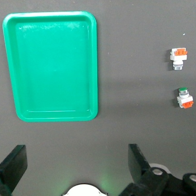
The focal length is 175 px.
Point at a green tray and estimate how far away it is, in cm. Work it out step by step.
Pixel: (51, 65)
Opposite edges: (49, 12), (52, 121)
Span in pixels = √((52 − 49)² + (121 − 12)²) = 109 px
Physical span ≈ 33.5 cm
Distance = focal length × physical span ÷ span in pixels = 175 × 33.5 ÷ 109 = 53.8 cm
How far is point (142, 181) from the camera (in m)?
0.096
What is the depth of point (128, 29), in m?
0.514
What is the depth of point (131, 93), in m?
0.572
